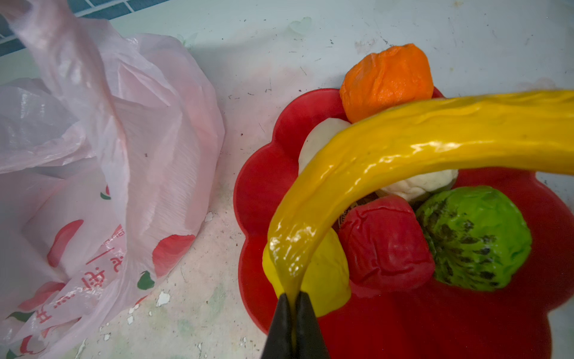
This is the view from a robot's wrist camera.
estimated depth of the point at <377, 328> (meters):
0.16
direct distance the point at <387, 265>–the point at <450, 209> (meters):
0.06
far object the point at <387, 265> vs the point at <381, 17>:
point at <381, 17>
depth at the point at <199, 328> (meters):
0.21
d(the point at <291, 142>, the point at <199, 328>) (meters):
0.20
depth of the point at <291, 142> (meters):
0.21
